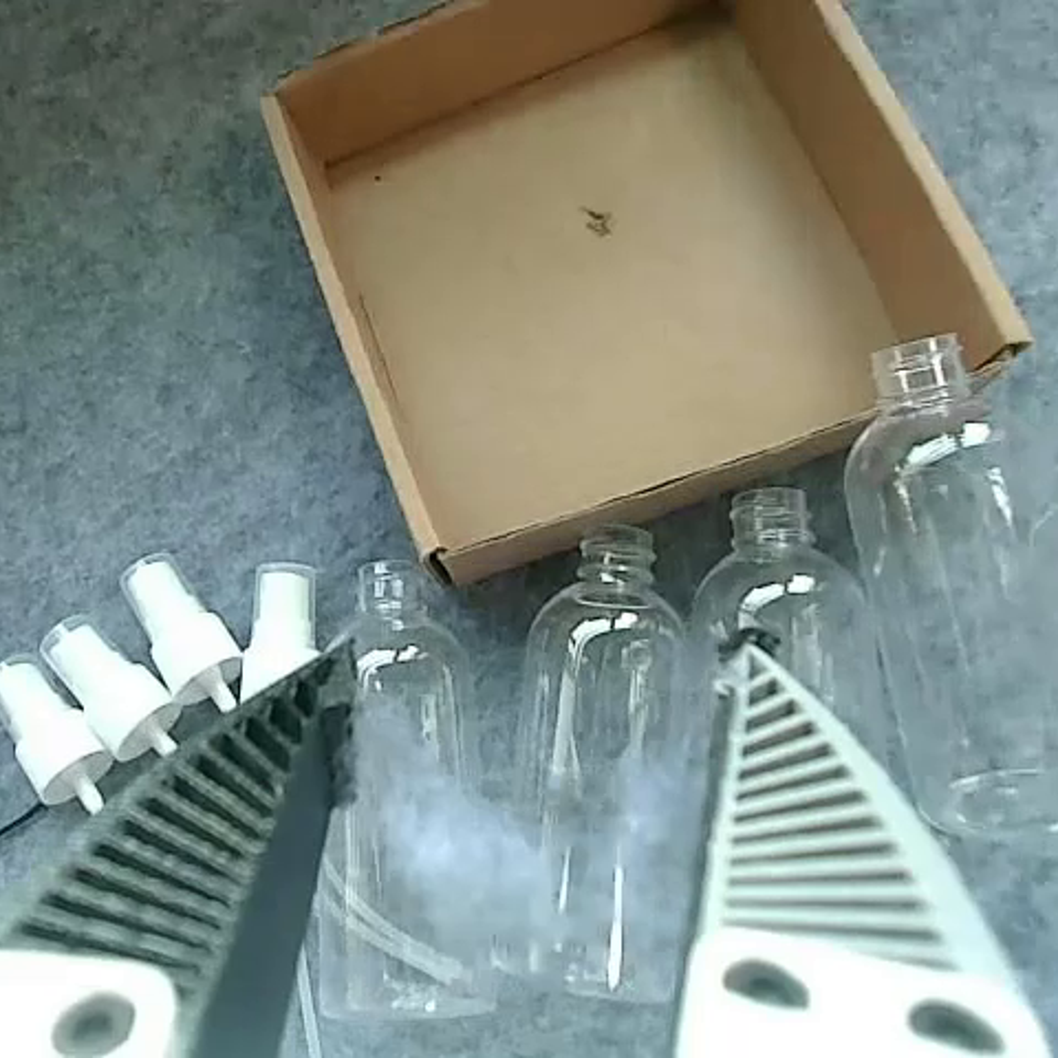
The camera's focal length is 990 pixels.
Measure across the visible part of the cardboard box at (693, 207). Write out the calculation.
Physical size ≈ 15.3 cm
Opposite edges: (341, 338), (913, 126)
Apparent size = sqrt((913 - 341)^2 + (338 - 126)^2) = 610 px
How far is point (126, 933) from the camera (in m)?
0.086
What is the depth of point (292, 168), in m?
0.284
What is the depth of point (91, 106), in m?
0.355
